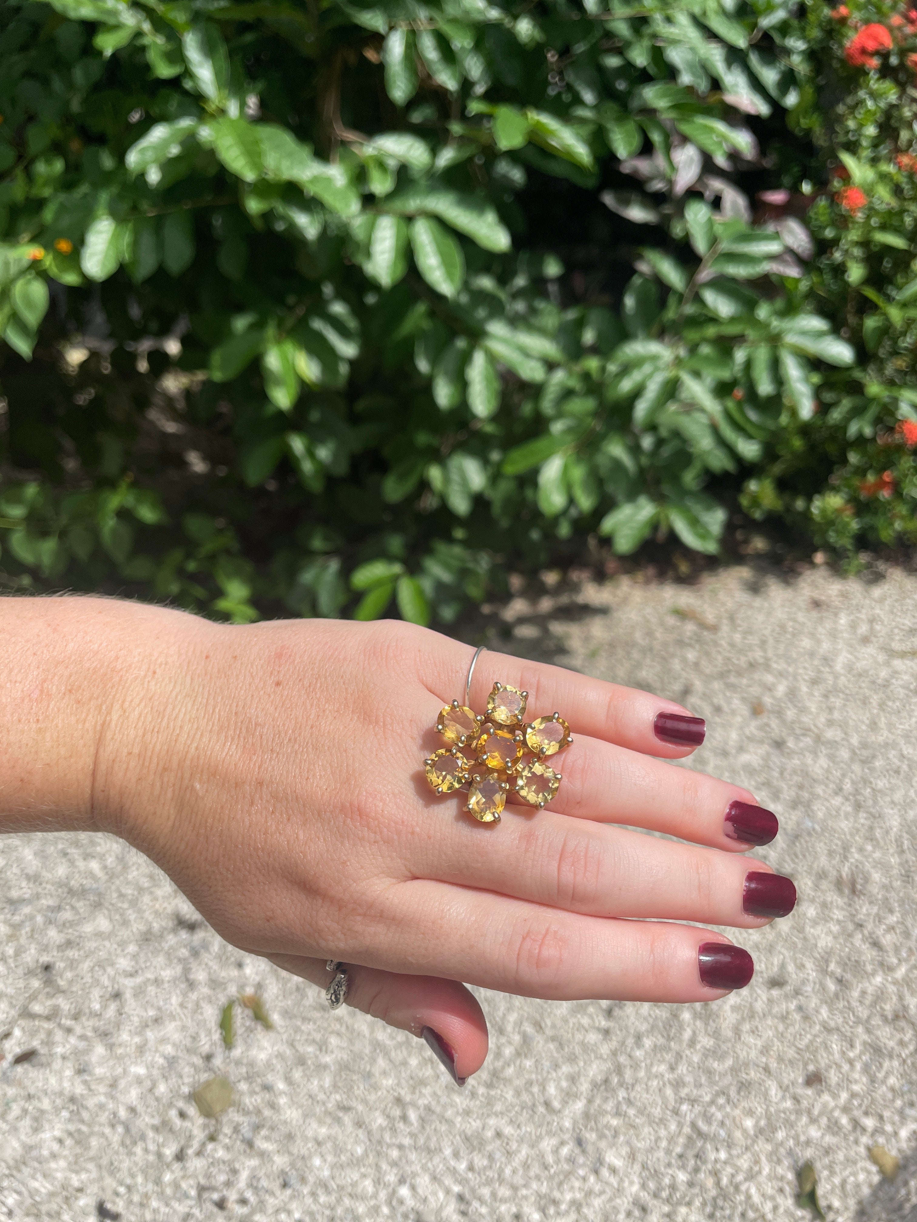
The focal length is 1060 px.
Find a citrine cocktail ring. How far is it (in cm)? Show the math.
Position in the image: (497, 752)
Edge pixels: (424, 760), (571, 742)
Size in the image = sqrt((571 - 424)^2 + (760 - 742)^2) = 148 px
Actual size ≈ 3.4 cm
Depth = focal length * actual size / size in the image = 1060 * 3.4 / 148 = 24.4 cm
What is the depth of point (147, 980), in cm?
36.0
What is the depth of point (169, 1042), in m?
0.342
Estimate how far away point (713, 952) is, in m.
0.238
